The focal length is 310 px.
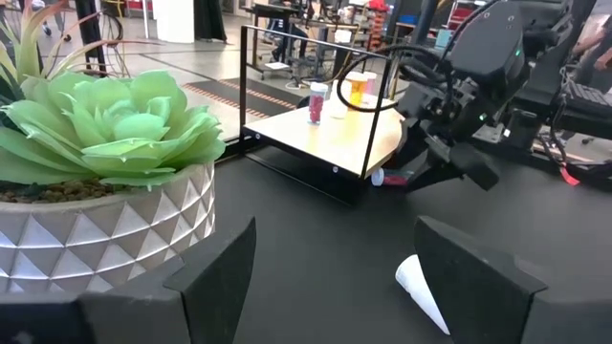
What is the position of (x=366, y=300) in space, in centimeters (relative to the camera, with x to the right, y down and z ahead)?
(4.4, 9.6, 23.6)

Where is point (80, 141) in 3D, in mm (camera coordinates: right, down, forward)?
(-95, -14, 128)

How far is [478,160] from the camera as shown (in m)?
0.302

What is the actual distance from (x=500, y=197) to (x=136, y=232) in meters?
0.382

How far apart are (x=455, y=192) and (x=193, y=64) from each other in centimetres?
355.6

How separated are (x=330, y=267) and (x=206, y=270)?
205 mm

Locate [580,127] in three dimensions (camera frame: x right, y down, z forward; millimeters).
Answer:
(492, -86, 554)

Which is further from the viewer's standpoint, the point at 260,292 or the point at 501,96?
the point at 501,96

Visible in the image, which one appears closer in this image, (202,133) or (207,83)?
(202,133)

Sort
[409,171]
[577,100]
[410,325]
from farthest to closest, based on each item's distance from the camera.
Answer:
[577,100]
[409,171]
[410,325]

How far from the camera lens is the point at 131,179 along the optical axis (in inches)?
4.93

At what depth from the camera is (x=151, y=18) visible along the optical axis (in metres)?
4.106

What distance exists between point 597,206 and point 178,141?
463 mm

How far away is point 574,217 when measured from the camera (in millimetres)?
344

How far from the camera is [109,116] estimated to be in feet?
0.445

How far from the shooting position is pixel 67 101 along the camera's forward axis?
0.133m

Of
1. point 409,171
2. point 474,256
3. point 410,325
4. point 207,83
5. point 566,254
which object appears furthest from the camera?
point 207,83

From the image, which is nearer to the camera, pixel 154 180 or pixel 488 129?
pixel 154 180

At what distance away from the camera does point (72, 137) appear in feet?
0.417

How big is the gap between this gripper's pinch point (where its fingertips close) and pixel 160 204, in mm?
83

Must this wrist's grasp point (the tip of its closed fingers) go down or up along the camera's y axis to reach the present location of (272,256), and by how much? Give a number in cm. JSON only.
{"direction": "down", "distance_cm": 5.1}

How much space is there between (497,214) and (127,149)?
1.173 ft

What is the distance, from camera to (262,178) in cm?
36.3

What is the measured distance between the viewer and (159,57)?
3545 mm

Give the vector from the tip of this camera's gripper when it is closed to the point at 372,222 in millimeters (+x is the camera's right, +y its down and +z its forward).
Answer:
(54, 29, 203)

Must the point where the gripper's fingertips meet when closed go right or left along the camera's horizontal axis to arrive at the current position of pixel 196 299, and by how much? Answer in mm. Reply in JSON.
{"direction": "left", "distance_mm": 33}

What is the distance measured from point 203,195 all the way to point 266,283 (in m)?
0.109
